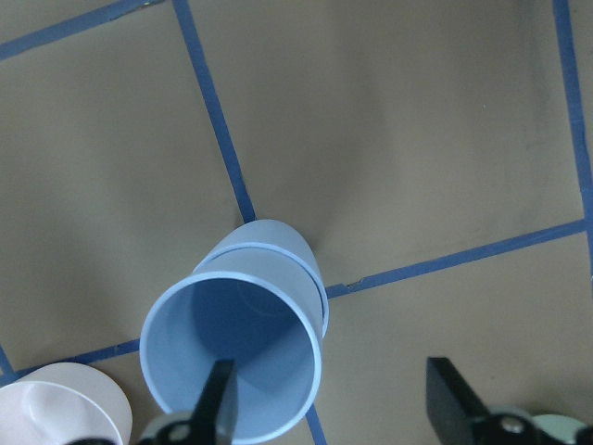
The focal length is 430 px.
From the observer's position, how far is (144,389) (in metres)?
0.362

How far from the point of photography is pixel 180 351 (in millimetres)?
219

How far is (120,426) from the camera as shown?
1.087 ft

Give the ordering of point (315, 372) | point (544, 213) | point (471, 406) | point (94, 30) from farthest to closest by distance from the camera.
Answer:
1. point (544, 213)
2. point (94, 30)
3. point (315, 372)
4. point (471, 406)

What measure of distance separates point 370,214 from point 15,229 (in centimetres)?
27.1

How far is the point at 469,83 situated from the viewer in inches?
11.56

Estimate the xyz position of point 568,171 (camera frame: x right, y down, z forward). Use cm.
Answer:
(19.4, -3.8, 30.7)

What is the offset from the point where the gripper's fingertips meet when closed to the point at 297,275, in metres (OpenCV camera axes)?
(-0.012, -0.033, 0.045)

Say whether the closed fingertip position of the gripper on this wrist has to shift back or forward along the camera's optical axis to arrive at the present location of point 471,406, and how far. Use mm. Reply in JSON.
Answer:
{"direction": "back", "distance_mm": 43}

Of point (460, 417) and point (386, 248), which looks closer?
point (460, 417)

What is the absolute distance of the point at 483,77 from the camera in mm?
292

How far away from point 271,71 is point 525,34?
0.563 ft

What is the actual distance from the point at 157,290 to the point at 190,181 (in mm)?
93

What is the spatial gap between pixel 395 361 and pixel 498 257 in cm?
11.5

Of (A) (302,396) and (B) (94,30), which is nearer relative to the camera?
(A) (302,396)

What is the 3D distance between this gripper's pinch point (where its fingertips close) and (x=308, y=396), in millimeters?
30

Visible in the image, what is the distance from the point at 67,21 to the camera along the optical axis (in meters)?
0.289

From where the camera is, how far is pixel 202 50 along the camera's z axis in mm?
293

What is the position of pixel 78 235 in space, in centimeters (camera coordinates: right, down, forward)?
(-16.8, 0.9, 32.9)

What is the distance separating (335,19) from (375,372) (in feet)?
0.880

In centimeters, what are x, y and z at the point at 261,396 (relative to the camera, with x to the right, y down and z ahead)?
(-1.8, 8.8, 21.9)

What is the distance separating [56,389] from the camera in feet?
1.153

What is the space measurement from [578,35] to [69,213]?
380mm

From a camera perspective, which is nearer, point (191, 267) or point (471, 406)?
point (471, 406)

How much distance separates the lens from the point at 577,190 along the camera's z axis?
311 mm

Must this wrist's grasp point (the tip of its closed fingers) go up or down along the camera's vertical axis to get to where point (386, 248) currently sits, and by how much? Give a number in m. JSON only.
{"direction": "up", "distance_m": 0.039}

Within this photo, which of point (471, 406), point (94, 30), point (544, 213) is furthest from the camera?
point (544, 213)
